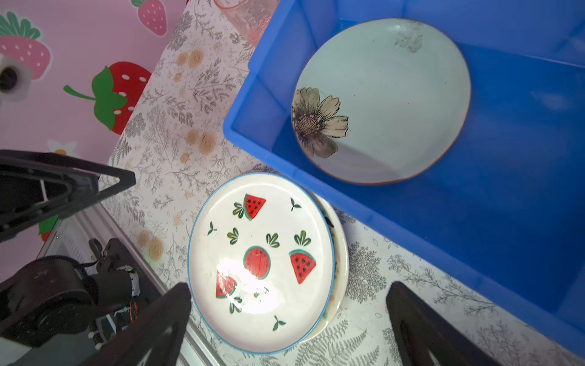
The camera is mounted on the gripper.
Operator: What distance separates the surface at [251, 208] from the camera?
Robot: 293 mm
Operator: What's nearer the camera in this picture, the surface at [308, 238] or the surface at [209, 11]?
Robot: the surface at [308, 238]
Operator: Guess how far the surface at [333, 320] is from the lens.
Robot: 251 mm
Operator: How far from the camera would you say the surface at [459, 326] is?
Robot: 207 mm
Operator: Find the distance between the surface at [152, 285] and the camera.
Robot: 356 mm
Operator: Tell me how far it is between the surface at [152, 285] and the surface at [308, 238].
Robot: 297 mm
